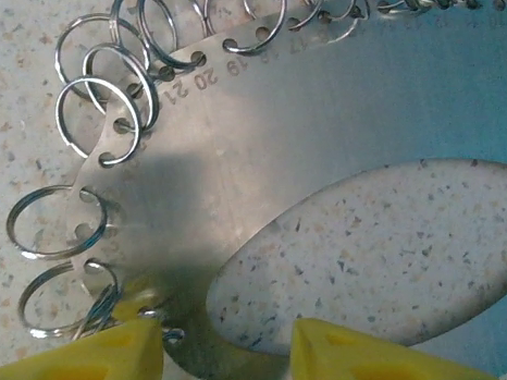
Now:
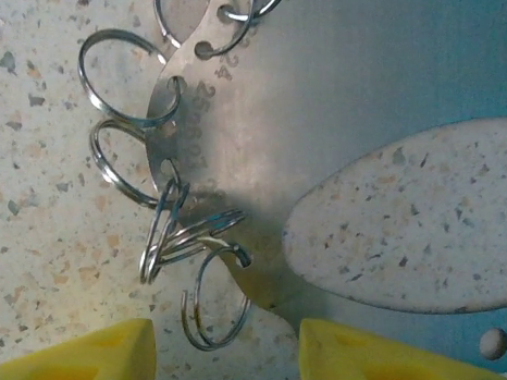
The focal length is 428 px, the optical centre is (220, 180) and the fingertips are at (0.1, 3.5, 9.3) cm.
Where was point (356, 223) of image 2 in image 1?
[246, 293]
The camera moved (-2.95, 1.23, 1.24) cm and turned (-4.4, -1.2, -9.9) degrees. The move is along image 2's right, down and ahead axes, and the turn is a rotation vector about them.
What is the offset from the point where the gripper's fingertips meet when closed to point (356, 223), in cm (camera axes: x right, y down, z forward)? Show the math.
Same point in image 1: (246, 293)
Lens distortion: small
With the camera's turn undone = (246, 293) rotated by (4.4, 1.2, 9.9) degrees = (238, 262)
Disparity in x = 238 - 356 = -118 px
Pixels from centre = 238 - 220 = 18 px
Depth = (focal length * move right - pixels from centre * move ahead) / disparity = (428 * (-2.95) - 18 * 1.24) / (-118) = (-1262.6 - 22.32) / (-118) = -1284.92 / (-118) = 10.9 cm
Right of the camera = (x - centre x) * depth / focal length = (356 - 220) * 10.9 / 428 = 3.5 cm
Down from the camera = (y - centre y) * depth / focal length = (223 - 180) * 10.9 / 428 = 1.1 cm
Offset = (right, down, depth) - fingertips = (3.5, 1.1, 10.9) - (0.1, 3.5, 9.3) = (3.4, -2.4, 1.6) cm
Between the fingers? no
